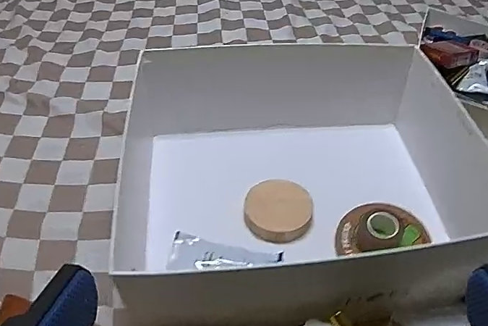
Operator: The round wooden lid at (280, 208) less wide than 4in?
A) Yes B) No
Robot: A
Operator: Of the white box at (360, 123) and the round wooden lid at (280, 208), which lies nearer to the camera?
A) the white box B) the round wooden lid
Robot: B
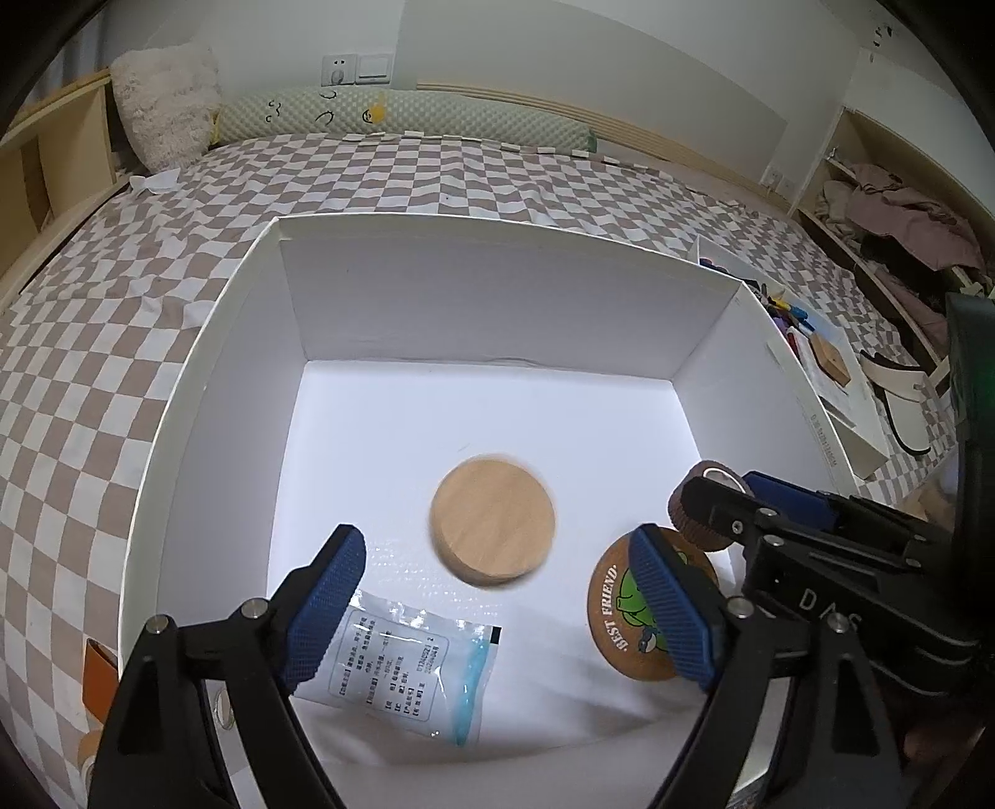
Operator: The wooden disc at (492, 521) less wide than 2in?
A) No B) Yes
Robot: A
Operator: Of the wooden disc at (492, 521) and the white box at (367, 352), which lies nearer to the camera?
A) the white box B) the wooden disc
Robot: B
